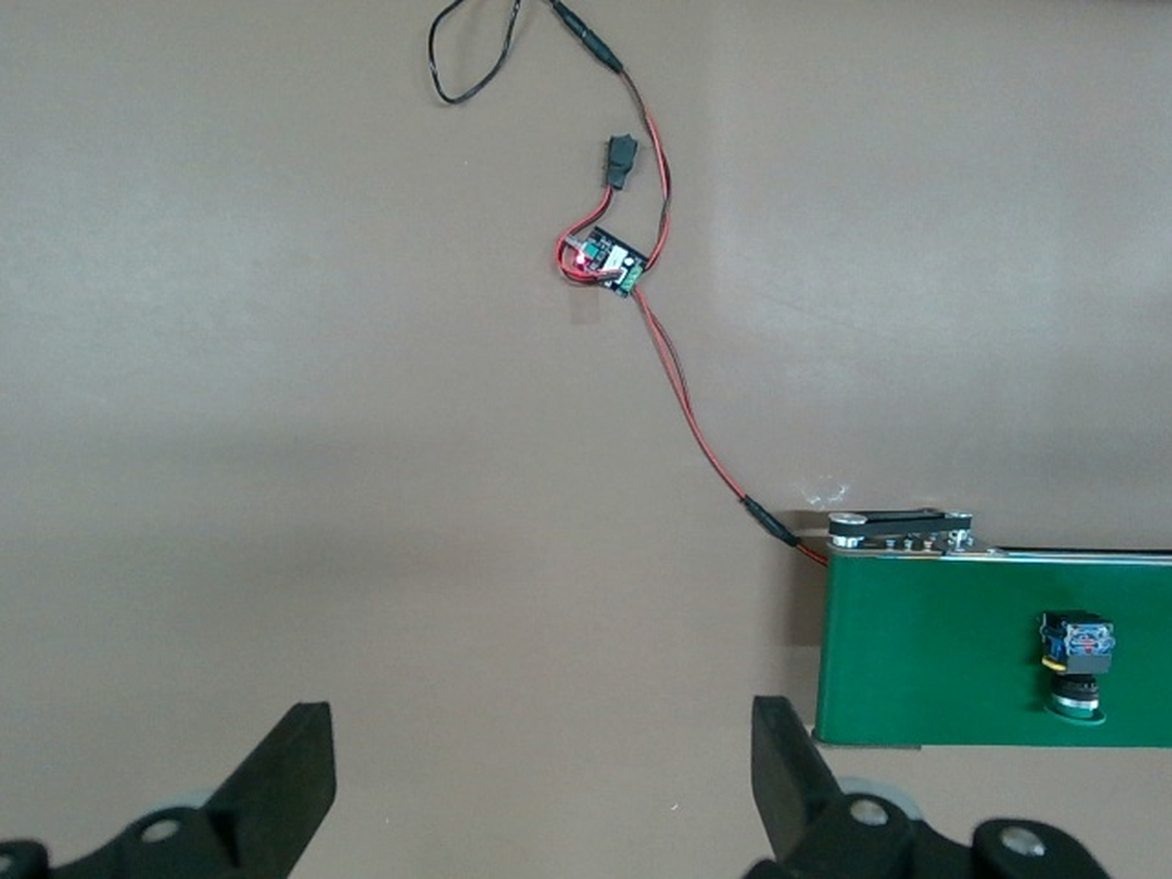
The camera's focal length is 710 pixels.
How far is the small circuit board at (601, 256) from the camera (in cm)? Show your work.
Physical size: about 5.0 cm
Edge pixels: (581, 244), (637, 279)
Size in pixels = sqrt((637 - 581)^2 + (279 - 244)^2) = 66 px
Distance from the camera = focal length * physical size / size in pixels = 710 * 5.0 / 66 = 53.8 cm
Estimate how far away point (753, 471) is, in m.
0.58
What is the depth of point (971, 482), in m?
0.59
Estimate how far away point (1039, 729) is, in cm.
54.2
